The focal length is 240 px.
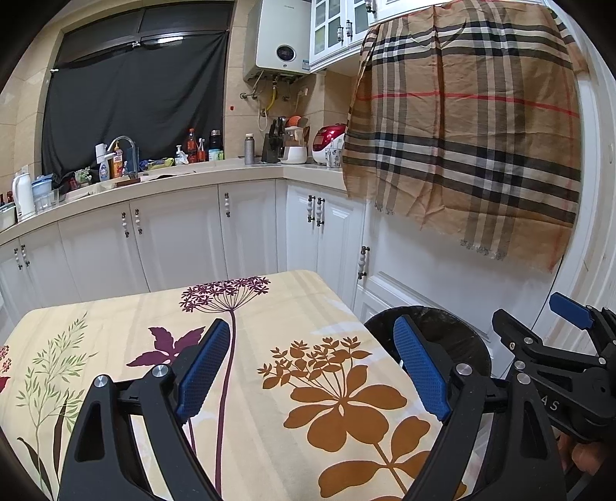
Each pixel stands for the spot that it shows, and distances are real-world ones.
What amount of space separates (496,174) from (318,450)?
0.49 metres

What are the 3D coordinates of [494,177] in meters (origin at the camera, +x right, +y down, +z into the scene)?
(0.338, -0.149, 0.319)

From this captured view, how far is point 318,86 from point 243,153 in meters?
0.68

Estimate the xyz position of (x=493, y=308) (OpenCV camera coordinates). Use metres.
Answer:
(0.412, 0.114, 0.409)

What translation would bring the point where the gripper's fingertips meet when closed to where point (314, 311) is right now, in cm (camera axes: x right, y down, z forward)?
(0.5, 4.6, 22.7)

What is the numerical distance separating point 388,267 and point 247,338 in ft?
1.68

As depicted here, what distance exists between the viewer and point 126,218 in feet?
2.63

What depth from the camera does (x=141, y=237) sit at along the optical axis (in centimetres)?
87.4

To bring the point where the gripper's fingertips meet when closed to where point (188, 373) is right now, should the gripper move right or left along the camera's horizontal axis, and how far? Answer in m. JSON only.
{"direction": "left", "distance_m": 0.043}

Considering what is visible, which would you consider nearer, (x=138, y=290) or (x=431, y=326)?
(x=431, y=326)

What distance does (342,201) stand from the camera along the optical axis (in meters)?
0.82

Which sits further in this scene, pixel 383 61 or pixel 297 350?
pixel 383 61

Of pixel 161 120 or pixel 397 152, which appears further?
pixel 161 120

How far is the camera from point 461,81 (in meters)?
0.29

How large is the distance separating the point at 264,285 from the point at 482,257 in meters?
0.46

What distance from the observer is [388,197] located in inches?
22.09

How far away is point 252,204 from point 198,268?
0.42 metres

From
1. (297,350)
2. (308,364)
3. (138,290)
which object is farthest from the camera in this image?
(138,290)

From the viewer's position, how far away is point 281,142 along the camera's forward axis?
135.1 centimetres

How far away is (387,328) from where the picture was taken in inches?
18.81

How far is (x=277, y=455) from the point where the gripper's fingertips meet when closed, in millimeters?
147

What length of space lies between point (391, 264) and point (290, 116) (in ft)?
4.54

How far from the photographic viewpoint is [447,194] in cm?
42.1

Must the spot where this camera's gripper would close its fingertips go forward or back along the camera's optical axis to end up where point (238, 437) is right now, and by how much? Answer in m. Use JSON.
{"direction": "forward", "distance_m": 0.039}

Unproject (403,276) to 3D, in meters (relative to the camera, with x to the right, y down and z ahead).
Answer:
(0.265, 0.050, 0.644)

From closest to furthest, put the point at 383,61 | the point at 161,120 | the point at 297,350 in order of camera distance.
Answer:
1. the point at 297,350
2. the point at 383,61
3. the point at 161,120

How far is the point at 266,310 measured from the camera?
14.10 inches
